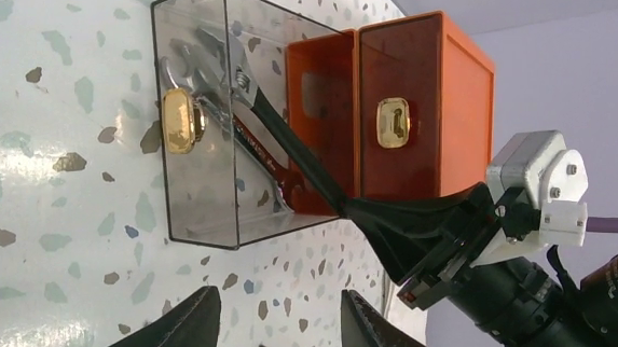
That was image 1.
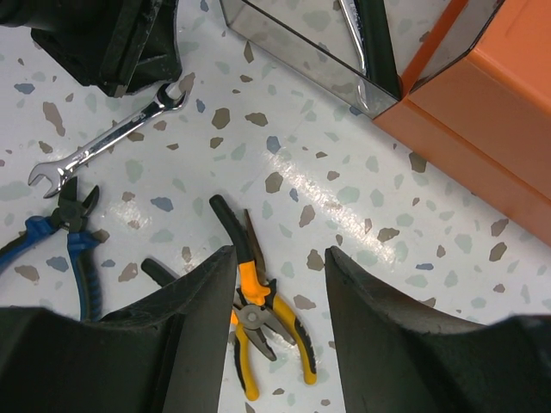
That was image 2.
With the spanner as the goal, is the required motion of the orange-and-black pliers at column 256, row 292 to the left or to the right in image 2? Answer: left
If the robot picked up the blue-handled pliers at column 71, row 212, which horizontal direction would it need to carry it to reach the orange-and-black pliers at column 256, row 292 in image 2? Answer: right
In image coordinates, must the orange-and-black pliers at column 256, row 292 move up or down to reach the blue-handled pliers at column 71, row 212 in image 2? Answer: up
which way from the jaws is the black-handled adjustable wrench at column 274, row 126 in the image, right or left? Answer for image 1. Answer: left
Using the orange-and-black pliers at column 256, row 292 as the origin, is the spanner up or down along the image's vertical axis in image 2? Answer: up
